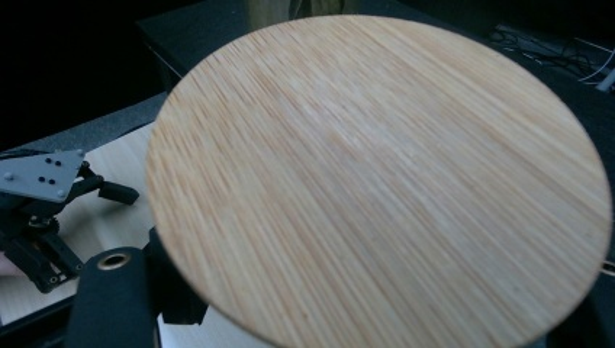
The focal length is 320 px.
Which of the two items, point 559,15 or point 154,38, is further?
point 559,15

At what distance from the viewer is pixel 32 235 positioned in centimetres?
28.3

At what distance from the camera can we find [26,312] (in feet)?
1.03

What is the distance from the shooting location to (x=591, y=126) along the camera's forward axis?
18.3cm

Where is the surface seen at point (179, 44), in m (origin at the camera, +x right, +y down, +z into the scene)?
(-0.093, -0.094, 0.227)

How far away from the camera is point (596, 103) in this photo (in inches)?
7.78

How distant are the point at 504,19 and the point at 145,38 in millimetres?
2317

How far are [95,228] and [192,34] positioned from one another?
0.28m

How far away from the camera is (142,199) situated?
0.40 m

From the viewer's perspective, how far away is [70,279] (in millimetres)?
294

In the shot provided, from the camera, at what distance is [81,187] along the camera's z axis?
1.122ft

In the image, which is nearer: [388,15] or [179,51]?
[179,51]

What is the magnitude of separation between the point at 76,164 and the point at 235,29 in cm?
19.3

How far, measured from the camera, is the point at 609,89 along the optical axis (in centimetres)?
152.9

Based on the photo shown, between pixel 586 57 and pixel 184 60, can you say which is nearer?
pixel 184 60

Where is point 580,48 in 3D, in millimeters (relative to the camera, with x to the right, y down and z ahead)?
(1529, -699, 1749)

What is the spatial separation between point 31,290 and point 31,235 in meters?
0.09
